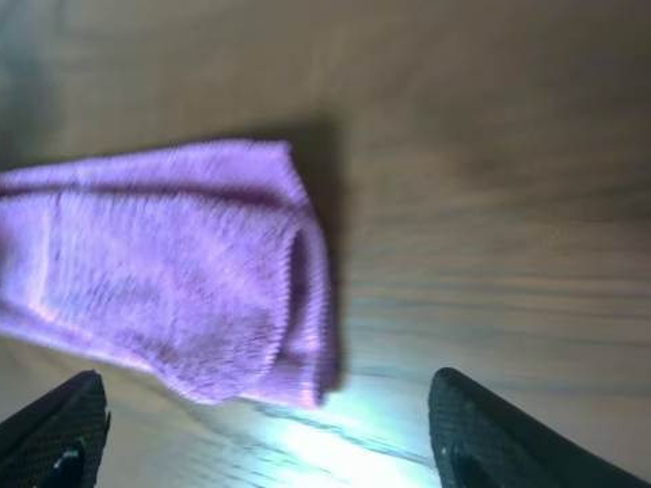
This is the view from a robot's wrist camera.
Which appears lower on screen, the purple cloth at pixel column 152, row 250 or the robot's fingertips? the robot's fingertips
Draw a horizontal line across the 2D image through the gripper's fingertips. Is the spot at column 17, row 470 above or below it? below
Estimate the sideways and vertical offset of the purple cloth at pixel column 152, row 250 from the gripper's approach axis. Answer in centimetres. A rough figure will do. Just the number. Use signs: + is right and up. -6, -3
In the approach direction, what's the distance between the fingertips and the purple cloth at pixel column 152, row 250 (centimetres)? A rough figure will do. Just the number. 14
